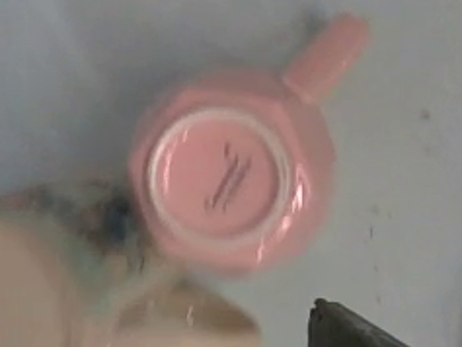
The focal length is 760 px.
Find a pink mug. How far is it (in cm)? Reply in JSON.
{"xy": [232, 154], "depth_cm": 25.0}
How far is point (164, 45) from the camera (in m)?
0.359
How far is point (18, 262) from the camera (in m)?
0.243
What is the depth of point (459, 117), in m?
0.333
